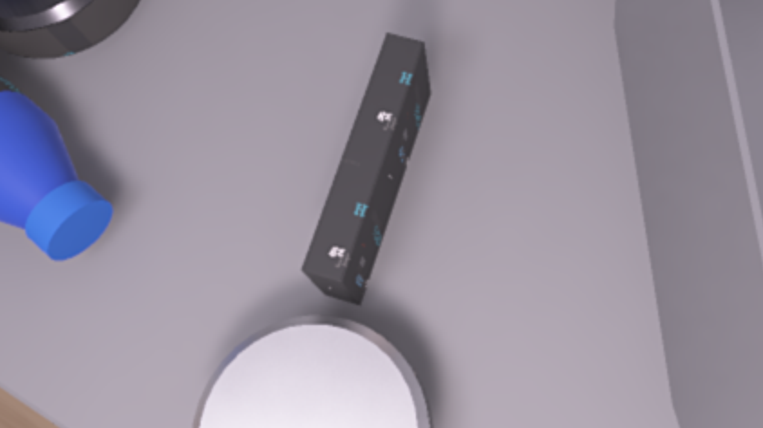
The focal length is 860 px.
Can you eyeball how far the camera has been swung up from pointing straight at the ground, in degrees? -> ~17°
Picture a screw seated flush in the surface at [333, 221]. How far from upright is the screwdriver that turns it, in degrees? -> ~0°
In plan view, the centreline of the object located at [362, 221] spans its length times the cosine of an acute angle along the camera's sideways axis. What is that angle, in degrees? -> ~72°
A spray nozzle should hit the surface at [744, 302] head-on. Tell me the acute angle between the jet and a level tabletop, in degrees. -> ~0°
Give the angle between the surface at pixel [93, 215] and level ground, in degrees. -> ~90°
